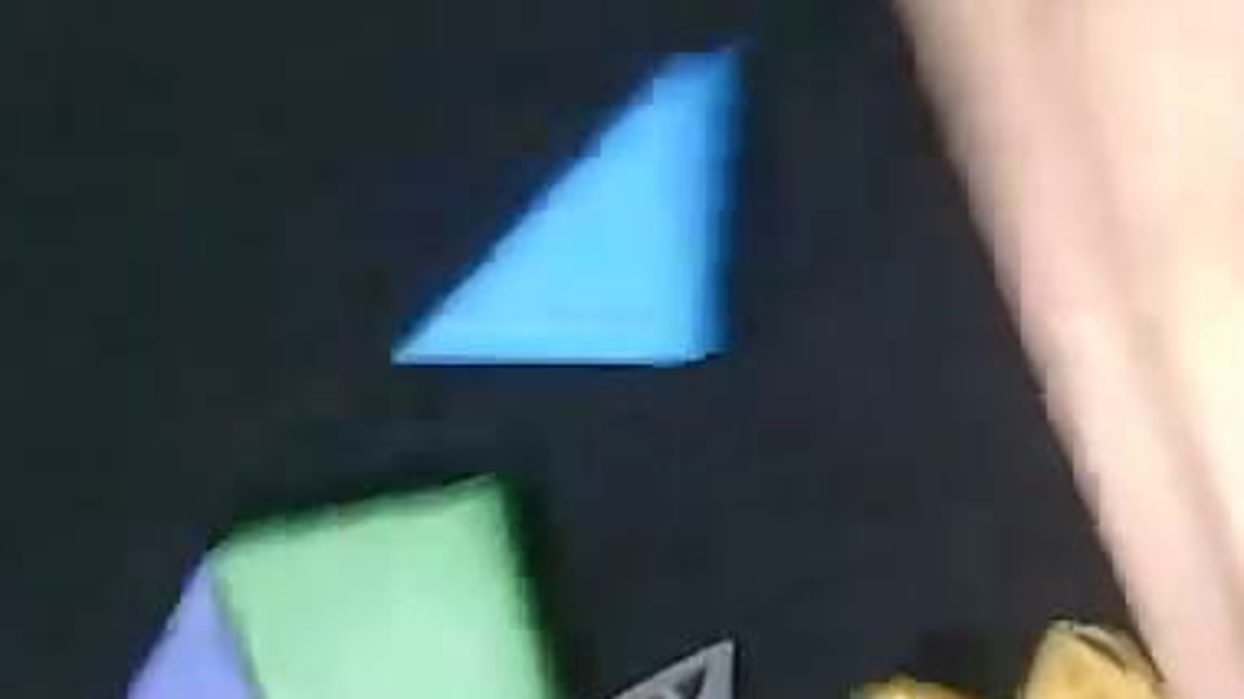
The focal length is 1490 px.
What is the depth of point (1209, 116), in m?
0.162
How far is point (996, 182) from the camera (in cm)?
16.4
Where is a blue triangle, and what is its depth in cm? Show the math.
Location: (602, 231)
Endpoints: (547, 188), (716, 349)
Size in the image = √((716 − 547)² + (349 − 188)²) = 233 px
Real size ≈ 2.6 cm
Depth = focal length × real size / size in the image = 1490 × 2.6 / 233 = 16.6 cm
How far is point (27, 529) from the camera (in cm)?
19.1
